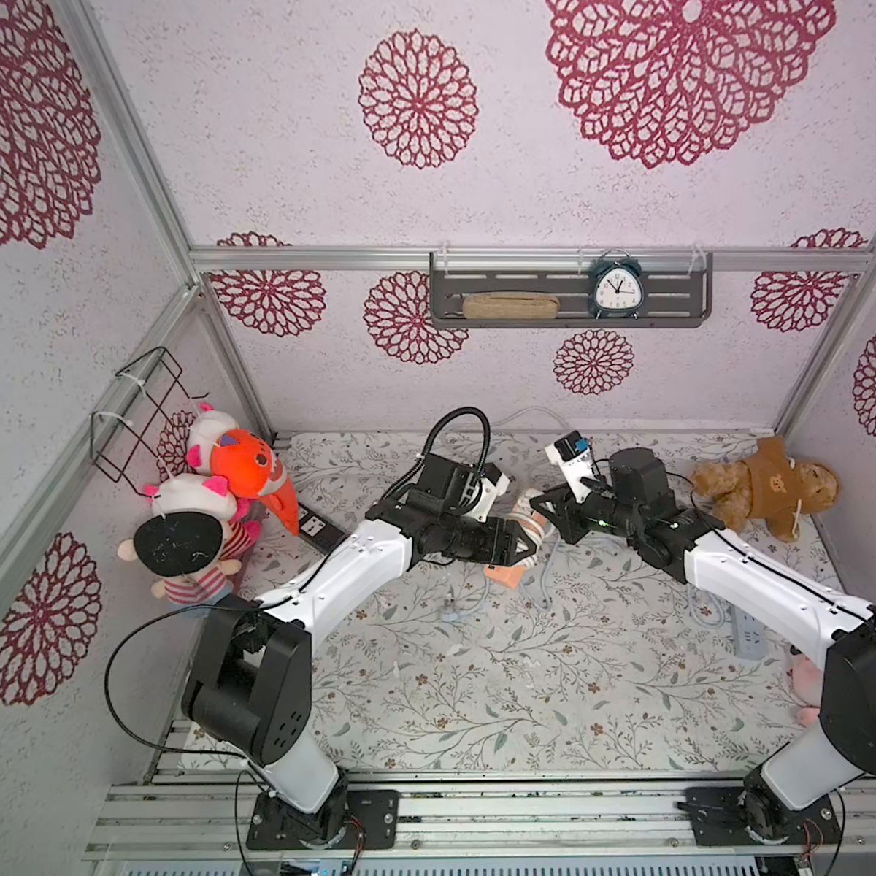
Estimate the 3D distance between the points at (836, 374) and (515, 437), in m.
0.673
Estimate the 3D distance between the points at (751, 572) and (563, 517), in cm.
25.7
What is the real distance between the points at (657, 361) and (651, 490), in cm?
58.8
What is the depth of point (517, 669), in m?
0.894
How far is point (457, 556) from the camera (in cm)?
76.7
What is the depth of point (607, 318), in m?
0.930
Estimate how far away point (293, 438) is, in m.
1.240
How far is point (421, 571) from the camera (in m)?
1.015
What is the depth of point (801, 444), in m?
1.233
